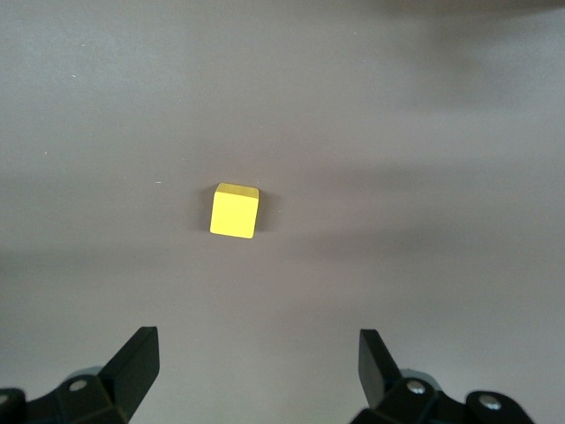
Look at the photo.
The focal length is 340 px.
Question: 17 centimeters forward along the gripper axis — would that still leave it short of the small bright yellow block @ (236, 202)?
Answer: Yes

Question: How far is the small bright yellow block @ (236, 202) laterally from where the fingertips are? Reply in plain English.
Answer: Looks like 4.1 centimeters to the left.

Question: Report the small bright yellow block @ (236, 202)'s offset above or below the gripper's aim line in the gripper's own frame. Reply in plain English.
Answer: About 4.6 centimeters up.

